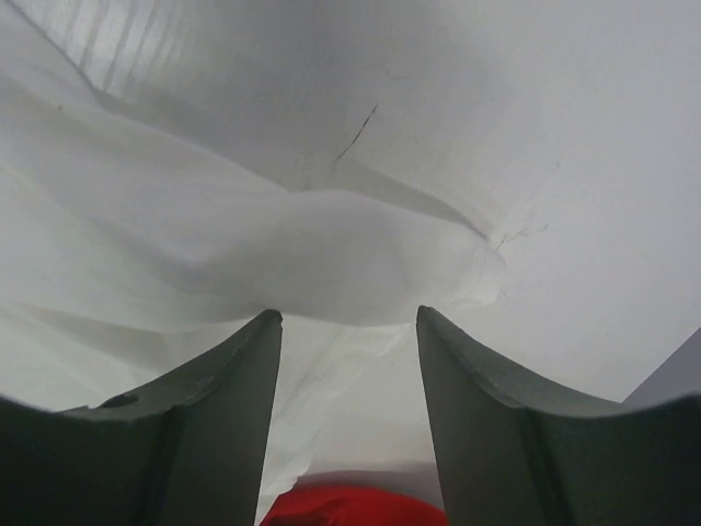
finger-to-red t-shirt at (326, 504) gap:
14.9 cm
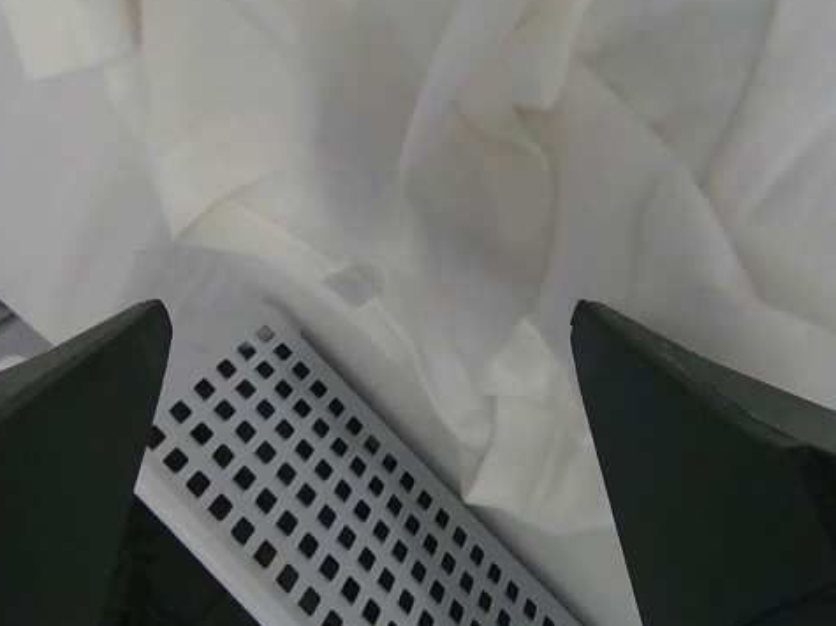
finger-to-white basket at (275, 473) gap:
11.9 cm
